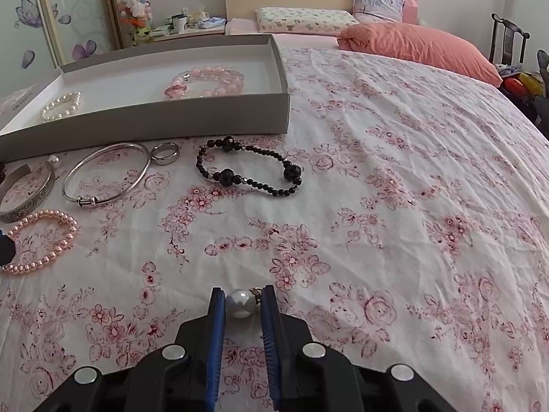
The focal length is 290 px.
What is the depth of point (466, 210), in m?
0.157
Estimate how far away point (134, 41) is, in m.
1.708
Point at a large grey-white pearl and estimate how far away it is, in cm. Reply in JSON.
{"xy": [239, 303], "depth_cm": 12.0}
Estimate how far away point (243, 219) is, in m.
0.161
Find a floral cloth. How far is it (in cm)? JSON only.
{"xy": [437, 239], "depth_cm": 14.4}
